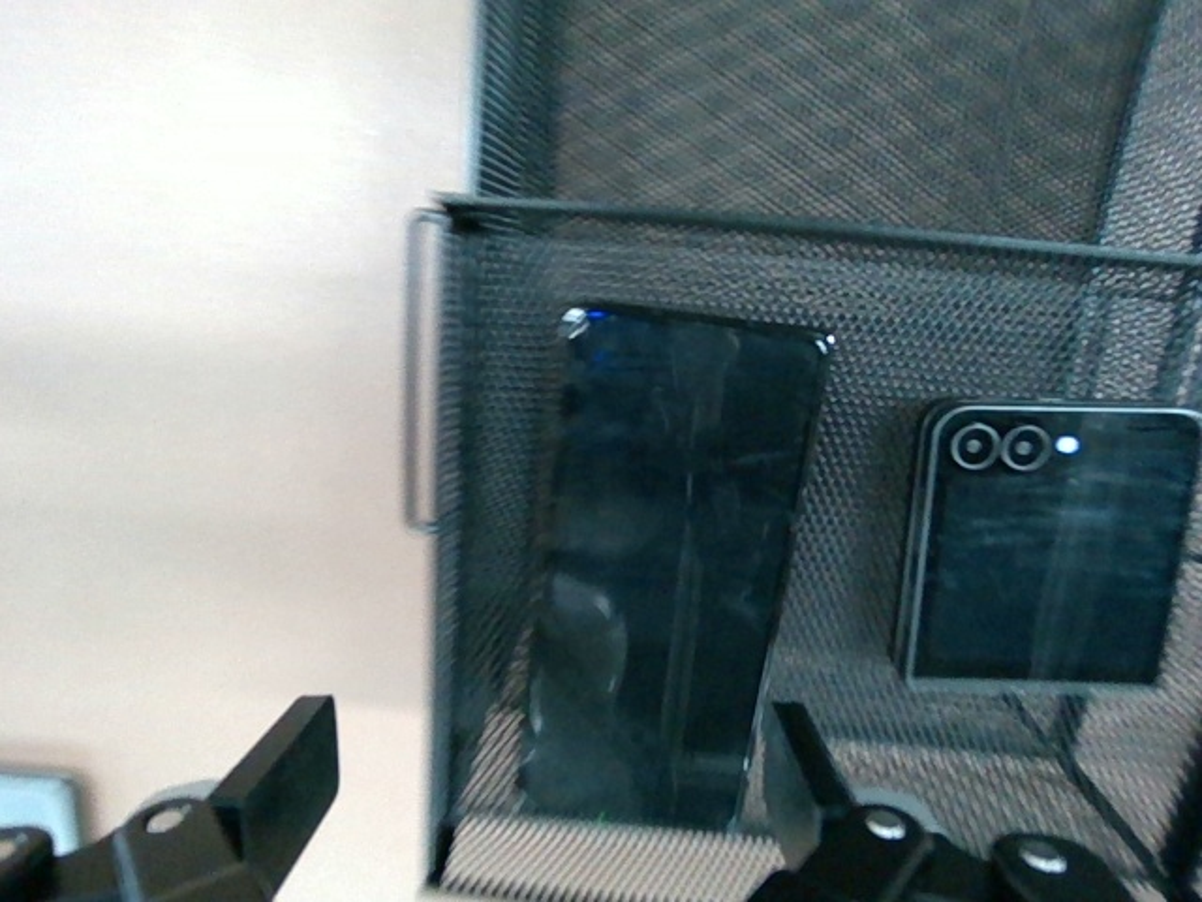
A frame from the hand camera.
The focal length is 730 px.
How wide does the slim black slab phone at (667,641) measure, in cm?
6.7
distance camera the black flip phone at (1052,545)
Report lengths in cm.
19.8
